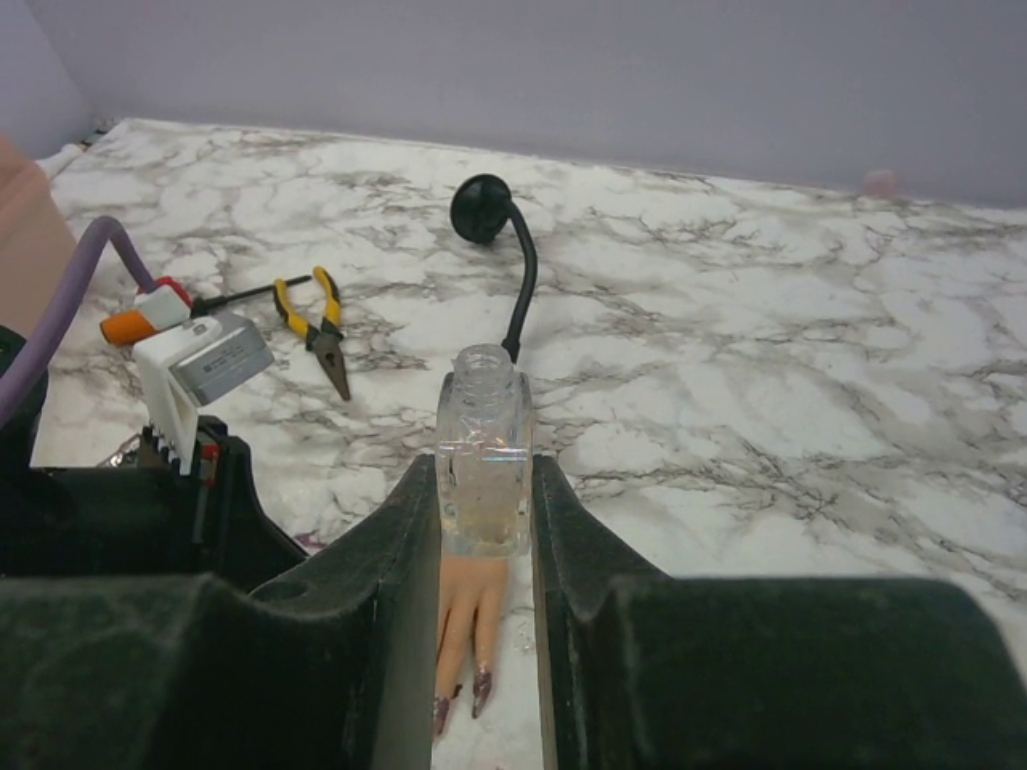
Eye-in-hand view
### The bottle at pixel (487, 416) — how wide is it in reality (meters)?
0.020 meters

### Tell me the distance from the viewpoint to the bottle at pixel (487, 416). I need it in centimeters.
13.3 centimeters

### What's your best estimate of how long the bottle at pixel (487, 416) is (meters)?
0.048 meters

